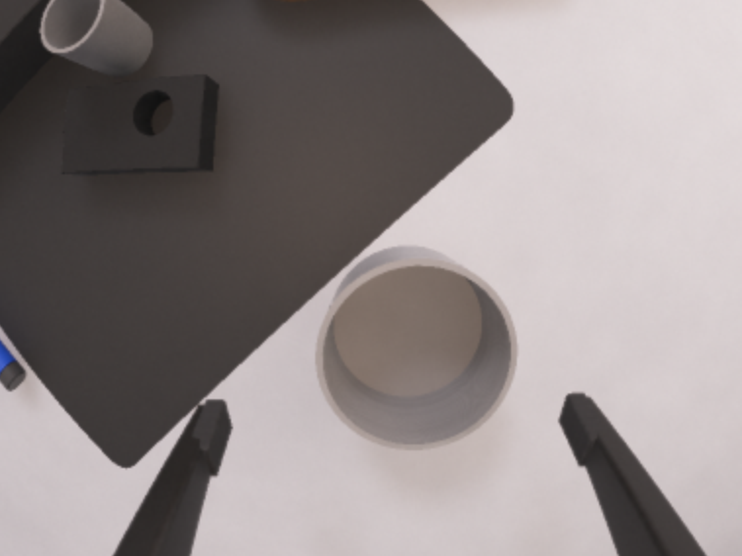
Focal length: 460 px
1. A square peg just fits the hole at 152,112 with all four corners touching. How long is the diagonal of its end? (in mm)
19
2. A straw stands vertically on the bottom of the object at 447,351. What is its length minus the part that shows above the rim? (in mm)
42
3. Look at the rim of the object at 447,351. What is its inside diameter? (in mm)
62
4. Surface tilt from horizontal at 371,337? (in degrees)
0
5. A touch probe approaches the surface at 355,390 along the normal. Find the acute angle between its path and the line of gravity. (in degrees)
89
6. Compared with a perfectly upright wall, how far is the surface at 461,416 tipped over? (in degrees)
0
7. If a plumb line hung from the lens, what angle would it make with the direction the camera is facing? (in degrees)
9
